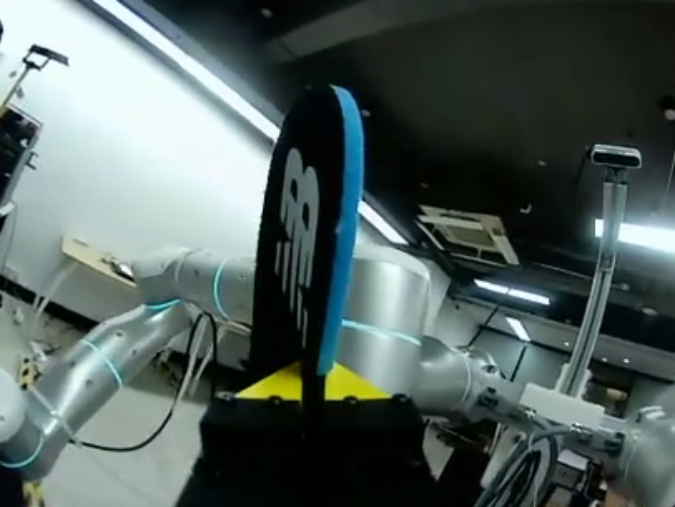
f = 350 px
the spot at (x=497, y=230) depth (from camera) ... 3.3 m
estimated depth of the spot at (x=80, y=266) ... 2.3 m
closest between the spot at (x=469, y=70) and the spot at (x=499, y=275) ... the spot at (x=469, y=70)
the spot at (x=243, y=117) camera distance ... 3.1 m
